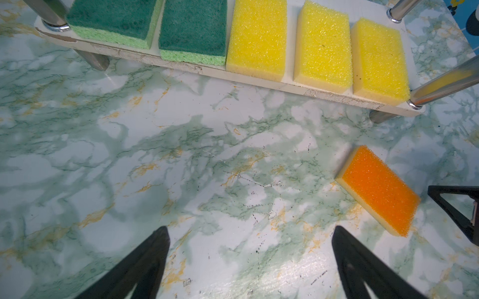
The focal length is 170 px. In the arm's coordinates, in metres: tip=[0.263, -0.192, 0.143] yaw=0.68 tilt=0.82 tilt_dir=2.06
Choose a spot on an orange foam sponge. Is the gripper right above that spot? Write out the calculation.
Orange foam sponge: at (366, 178)
Going straight down, the gripper lands at: (227, 215)
Offset right in the image ≈ 0.203 m
Offset up in the image ≈ 0.046 m
Image right, in the arm's axes = (cos(yaw), sin(yaw)) = (cos(0.68), sin(0.68)) = (0.778, 0.629)
Image up, in the arm's axes = (-sin(yaw), cos(yaw)) = (-0.629, 0.778)
Move = offset right × image right + offset up × image up = 0.203 × (0.778, 0.629) + 0.046 × (-0.629, 0.778) = (0.129, 0.163) m
Goal = tip + move = (0.263, -0.192) + (0.129, 0.163) = (0.392, -0.029) m
Distance to move = √(0.129² + 0.163²) = 0.208 m
Lined up (within 0.02 m)? 0.208 ≥ 0.02, so no
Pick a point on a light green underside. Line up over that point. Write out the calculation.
Light green underside: at (168, 55)
Going straight down, the gripper lands at: (227, 215)
Offset right in the image ≈ -0.077 m
Offset up in the image ≈ 0.156 m
Image right, in the arm's axes = (cos(yaw), sin(yaw)) = (cos(0.68), sin(0.68)) = (0.778, 0.629)
Image up, in the arm's axes = (-sin(yaw), cos(yaw)) = (-0.629, 0.778)
Move = offset right × image right + offset up × image up = -0.077 × (0.778, 0.629) + 0.156 × (-0.629, 0.778) = (-0.158, 0.073) m
Goal = tip + move = (0.263, -0.192) + (-0.158, 0.073) = (0.105, -0.119) m
Distance to move = √((-0.158)² + 0.073²) = 0.174 m
Lined up already (within 0.02 m)? 0.174 ≥ 0.02, so no
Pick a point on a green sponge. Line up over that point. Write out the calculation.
Green sponge: at (192, 40)
Going straight down, the gripper lands at: (227, 215)
Offset right in the image ≈ -0.052 m
Offset up in the image ≈ 0.168 m
Image right, in the arm's axes = (cos(yaw), sin(yaw)) = (cos(0.68), sin(0.68)) = (0.778, 0.629)
Image up, in the arm's axes = (-sin(yaw), cos(yaw)) = (-0.629, 0.778)
Move = offset right × image right + offset up × image up = -0.052 × (0.778, 0.629) + 0.168 × (-0.629, 0.778) = (-0.146, 0.098) m
Goal = tip + move = (0.263, -0.192) + (-0.146, 0.098) = (0.117, -0.094) m
Distance to move = √((-0.146)² + 0.098²) = 0.176 m
Lined up already (within 0.02 m)? 0.176 ≥ 0.02, so no
